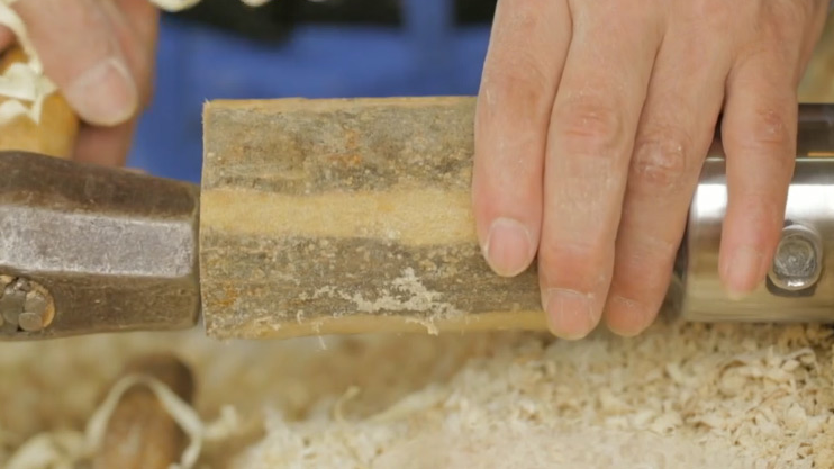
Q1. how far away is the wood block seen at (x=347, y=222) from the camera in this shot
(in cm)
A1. Approximately 45.4 cm

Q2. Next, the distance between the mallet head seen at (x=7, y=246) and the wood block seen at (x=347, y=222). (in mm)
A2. Approximately 97 mm

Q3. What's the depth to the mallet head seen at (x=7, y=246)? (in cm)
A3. Approximately 46.0 cm

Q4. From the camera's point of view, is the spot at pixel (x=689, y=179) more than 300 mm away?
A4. Yes

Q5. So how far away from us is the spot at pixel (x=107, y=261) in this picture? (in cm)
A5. Approximately 46.5 cm

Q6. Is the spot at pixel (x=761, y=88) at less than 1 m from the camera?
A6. Yes

